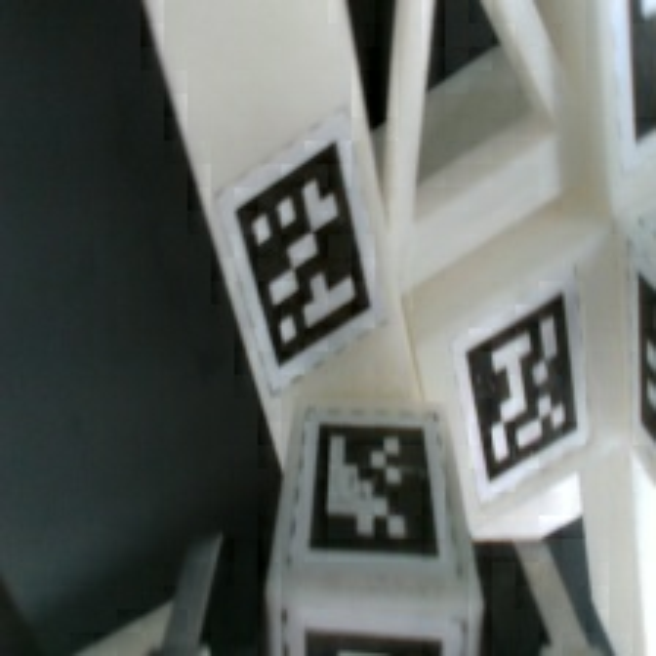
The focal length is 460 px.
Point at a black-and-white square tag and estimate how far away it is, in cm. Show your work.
Location: (300, 229)
Edges: (237, 269), (371, 238)
Apparent size = √((371 - 237)² + (269 - 238)²) = 138 px
Real size ≈ 2.5 cm
Depth = focal length · real size / apparent size = 460 · 2.5 / 138 = 8.3 cm
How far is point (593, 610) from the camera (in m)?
0.24
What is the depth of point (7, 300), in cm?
18.9
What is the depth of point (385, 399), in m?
0.09
